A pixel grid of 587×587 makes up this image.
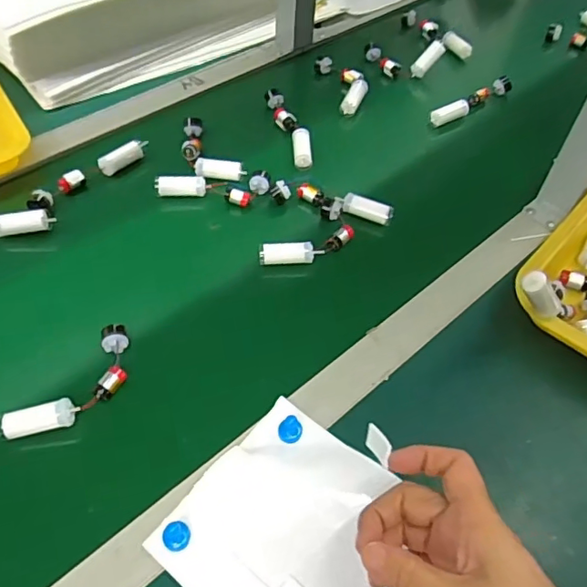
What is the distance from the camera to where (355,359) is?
47.4 cm

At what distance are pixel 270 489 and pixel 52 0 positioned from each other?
0.621 m

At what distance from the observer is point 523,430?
0.447 m

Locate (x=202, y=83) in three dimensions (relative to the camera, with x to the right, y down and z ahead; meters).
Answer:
(-0.120, -0.278, 0.726)

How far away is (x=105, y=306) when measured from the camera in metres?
0.526

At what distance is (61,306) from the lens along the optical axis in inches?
20.63

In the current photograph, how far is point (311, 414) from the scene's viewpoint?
44.1cm

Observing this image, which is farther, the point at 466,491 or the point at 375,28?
the point at 375,28

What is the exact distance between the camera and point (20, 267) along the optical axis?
546 mm

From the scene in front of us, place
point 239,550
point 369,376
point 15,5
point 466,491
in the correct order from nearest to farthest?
point 466,491 → point 239,550 → point 369,376 → point 15,5

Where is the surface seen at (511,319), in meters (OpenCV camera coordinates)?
(0.194, 0.023, 0.489)

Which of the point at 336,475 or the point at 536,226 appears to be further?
the point at 536,226

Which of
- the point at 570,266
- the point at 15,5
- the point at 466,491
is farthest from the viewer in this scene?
the point at 15,5

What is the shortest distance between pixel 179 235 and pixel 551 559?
43.3cm

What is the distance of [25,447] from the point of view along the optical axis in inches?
17.31

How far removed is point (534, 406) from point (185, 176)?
1.340 ft

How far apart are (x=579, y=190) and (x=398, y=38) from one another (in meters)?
0.448

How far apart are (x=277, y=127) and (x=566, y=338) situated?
40.6cm

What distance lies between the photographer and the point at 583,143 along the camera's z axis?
0.538 meters

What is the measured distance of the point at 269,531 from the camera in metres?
0.384

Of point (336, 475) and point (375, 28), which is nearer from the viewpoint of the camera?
point (336, 475)

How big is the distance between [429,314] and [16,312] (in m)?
0.384

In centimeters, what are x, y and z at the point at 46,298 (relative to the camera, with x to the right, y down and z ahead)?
(-23.6, 0.5, 52.7)
